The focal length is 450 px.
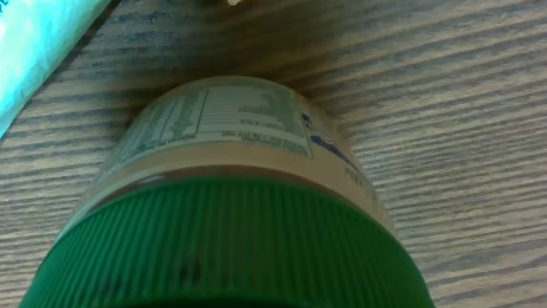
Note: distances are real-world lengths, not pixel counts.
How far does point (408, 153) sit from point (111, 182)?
0.089 meters

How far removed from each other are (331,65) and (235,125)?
4.7 centimetres

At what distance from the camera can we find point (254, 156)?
0.235 feet

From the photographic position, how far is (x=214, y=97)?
0.328 ft

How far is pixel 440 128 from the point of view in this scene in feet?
0.426

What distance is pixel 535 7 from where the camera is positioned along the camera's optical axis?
118 millimetres

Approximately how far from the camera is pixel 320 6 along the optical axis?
114 millimetres

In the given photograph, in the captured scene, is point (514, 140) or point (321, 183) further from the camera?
point (514, 140)

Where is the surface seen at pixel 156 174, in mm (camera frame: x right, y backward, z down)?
(-18, -68, 3)

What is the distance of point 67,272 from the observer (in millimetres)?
55

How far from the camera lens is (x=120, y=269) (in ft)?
0.170

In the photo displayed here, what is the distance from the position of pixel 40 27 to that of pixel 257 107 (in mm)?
50

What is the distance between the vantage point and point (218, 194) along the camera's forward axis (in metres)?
0.062

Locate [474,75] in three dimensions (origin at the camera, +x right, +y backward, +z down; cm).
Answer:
(5.3, -12.4, -2.1)

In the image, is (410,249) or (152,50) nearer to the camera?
(152,50)

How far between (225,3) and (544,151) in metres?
0.099

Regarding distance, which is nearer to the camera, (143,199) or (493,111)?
(143,199)
